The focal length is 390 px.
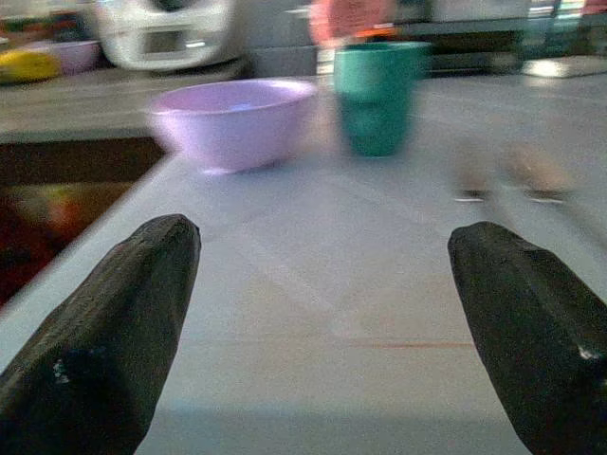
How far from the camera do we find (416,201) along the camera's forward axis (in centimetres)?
27.6

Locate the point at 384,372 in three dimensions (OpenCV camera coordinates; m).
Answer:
(0.030, 0.057, 0.145)

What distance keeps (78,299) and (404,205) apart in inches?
9.27

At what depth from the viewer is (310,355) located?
15.5 centimetres

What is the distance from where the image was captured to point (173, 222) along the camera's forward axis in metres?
0.091

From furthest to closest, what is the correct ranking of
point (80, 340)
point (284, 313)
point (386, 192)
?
point (386, 192) → point (284, 313) → point (80, 340)

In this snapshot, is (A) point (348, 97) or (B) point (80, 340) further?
(A) point (348, 97)

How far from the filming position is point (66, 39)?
1.017m

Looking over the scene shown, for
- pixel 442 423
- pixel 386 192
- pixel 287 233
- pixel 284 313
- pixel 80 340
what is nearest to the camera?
pixel 80 340

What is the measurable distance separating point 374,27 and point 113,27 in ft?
1.907

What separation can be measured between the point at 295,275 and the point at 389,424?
0.304ft

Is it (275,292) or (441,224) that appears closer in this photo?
(275,292)

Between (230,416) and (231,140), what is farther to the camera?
(231,140)

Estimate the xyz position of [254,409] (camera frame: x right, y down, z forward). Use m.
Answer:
(-0.018, 0.067, 0.138)

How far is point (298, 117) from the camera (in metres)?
0.315

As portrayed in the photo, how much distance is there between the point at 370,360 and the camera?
0.495 feet

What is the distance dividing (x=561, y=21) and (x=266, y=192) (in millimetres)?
742

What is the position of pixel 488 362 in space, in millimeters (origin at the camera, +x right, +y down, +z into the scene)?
(40, 31, 84)

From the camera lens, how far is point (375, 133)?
1.081ft

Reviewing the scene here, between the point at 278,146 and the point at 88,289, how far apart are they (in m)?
0.269

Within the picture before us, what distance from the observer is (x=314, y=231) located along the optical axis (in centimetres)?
24.6

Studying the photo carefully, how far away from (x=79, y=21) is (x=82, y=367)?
4.143ft

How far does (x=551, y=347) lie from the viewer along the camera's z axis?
0.063 metres
